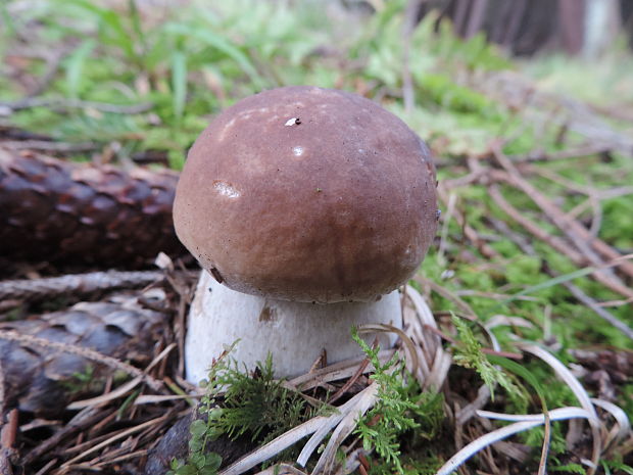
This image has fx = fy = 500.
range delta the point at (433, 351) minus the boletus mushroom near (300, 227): 4 centimetres
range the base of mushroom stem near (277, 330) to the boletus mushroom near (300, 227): 4 centimetres
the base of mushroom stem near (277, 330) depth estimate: 14 centimetres
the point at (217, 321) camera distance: 14 centimetres
